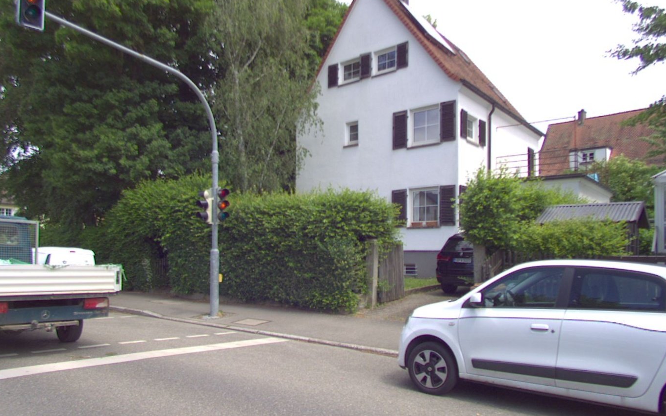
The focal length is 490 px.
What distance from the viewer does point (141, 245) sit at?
55.6 ft

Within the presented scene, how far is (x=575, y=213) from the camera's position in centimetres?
1099

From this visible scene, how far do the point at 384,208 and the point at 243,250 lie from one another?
408 cm

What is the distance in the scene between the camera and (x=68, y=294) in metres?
5.94

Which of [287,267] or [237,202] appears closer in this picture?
[287,267]

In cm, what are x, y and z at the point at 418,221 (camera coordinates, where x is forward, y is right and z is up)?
(1797, 309, -51)

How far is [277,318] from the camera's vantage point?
11497mm

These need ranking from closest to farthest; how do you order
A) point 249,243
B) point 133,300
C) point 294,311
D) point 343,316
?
point 133,300
point 343,316
point 294,311
point 249,243

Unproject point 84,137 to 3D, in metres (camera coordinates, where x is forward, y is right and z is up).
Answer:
(17.07, -8.80, 2.40)

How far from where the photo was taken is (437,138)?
17.4 meters

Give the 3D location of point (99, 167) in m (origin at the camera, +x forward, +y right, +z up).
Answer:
(16.69, -8.09, 1.35)

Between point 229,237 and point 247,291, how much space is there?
1612 millimetres

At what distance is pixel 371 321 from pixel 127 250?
35.6 feet

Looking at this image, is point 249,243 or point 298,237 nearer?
point 298,237

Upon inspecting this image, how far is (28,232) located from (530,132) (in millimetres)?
20614

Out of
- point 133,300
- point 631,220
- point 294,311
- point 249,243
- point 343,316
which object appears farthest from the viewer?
point 249,243

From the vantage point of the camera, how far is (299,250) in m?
12.1

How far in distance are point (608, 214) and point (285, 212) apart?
7.19 meters

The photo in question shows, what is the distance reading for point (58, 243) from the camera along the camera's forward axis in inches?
357

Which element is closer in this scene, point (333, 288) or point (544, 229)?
point (544, 229)

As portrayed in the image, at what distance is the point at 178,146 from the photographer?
19238 millimetres

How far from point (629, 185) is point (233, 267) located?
2543cm

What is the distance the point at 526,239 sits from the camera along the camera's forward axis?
10.1 metres
